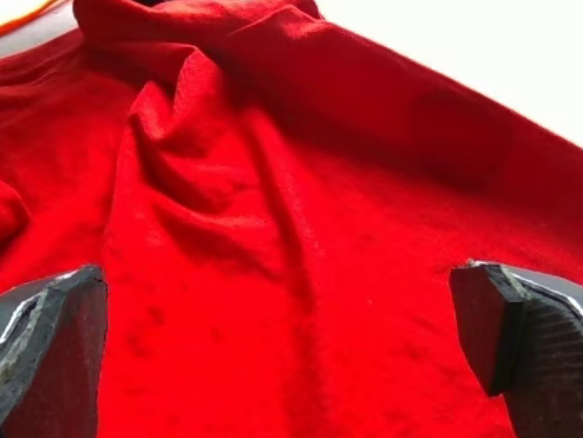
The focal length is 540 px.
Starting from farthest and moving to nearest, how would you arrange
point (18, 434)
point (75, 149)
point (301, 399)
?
point (75, 149)
point (301, 399)
point (18, 434)

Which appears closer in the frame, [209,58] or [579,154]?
[579,154]

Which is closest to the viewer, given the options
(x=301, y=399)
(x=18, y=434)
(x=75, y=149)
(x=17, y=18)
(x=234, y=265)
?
(x=18, y=434)

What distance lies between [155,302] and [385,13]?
196mm

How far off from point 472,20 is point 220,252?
177mm

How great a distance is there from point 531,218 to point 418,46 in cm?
10.8

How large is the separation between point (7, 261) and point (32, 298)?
0.541ft

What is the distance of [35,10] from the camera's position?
344 millimetres

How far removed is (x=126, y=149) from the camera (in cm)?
23.7

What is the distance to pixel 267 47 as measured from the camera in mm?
243

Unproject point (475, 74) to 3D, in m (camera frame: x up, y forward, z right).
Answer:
(0.066, 0.256, 0.083)

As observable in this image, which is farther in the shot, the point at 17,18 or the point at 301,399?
the point at 17,18

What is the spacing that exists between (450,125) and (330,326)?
95 millimetres

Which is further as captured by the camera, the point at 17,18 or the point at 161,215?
the point at 17,18

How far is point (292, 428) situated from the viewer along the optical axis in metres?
0.17

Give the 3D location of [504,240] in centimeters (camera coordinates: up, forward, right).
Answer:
(-0.8, 20.7, 7.7)

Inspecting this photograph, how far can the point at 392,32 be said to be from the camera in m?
0.28

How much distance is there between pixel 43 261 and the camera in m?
0.21

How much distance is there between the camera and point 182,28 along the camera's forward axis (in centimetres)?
26.2

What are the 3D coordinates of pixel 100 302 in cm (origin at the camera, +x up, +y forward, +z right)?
(-1.5, 9.6, -3.5)

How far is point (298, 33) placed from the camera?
23.4 centimetres

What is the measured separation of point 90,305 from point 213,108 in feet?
0.57

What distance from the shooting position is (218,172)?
9.02 inches
